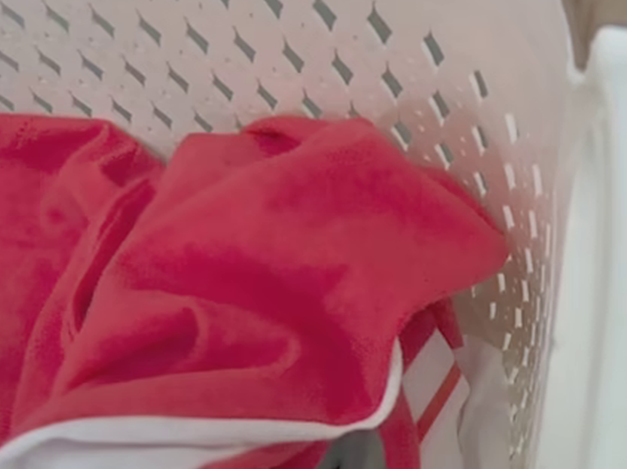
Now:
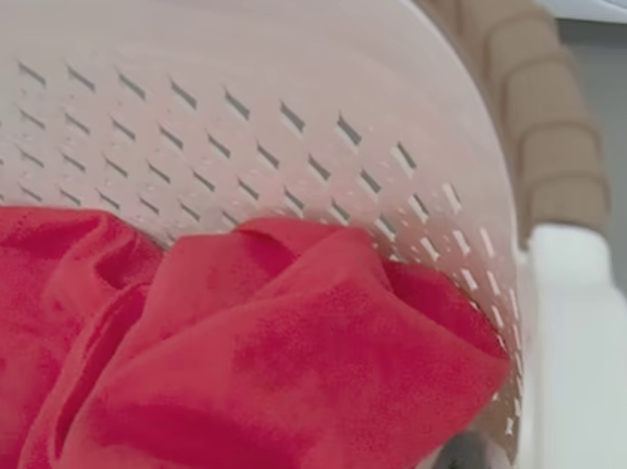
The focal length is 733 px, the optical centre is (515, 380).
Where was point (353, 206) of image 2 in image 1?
[371, 111]
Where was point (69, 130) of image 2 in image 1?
[85, 37]
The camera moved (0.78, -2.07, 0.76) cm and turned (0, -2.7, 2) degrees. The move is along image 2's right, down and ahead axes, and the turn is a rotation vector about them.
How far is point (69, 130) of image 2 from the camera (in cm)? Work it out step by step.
Match in image 1: (85, 37)
Lens distortion: small
With the camera's turn undone = (85, 37) rotated by (0, 2.7, -2) degrees = (119, 60)
Parallax in y = 60 - 130 = -70 px
Pixels from centre = 60 - 380 = -320 px
Depth = (focal length * move down - pixels from centre * move ahead) / parallax = (733 * (-2.07) - (-320) * 0.76) / (-70) = (-1517.31 - (-243.2)) / (-70) = -1274.11 / (-70) = 18.2 cm
